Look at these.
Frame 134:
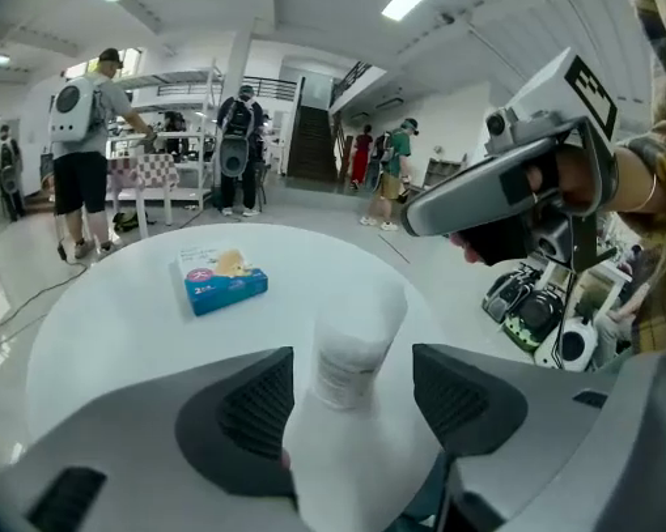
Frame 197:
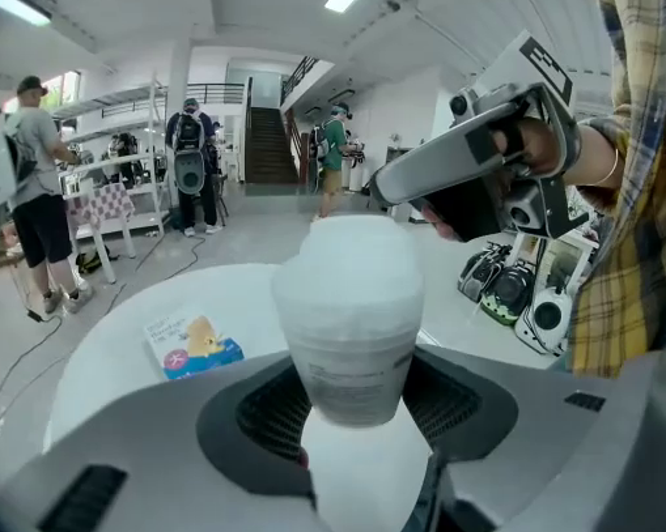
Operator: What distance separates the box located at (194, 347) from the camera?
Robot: 0.21 m
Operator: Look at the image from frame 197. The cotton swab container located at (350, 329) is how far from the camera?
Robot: 0.05 m
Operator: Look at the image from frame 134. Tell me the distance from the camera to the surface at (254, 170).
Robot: 2.20 m
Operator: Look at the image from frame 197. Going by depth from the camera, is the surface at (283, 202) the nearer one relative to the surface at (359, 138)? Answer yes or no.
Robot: yes
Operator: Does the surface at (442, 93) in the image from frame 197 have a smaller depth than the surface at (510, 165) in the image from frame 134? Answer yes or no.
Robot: no
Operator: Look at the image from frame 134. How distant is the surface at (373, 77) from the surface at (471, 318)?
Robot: 4.39 m
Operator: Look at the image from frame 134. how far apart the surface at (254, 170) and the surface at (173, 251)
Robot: 2.34 m
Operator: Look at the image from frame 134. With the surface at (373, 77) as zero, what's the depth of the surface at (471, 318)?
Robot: -1.58 m
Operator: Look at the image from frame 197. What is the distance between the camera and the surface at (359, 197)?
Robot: 3.62 m
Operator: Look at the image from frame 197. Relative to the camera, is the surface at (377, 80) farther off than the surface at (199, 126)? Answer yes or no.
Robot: yes
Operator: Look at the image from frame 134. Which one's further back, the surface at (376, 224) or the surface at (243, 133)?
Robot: the surface at (376, 224)
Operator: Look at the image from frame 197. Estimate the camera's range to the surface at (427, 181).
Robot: 0.09 m
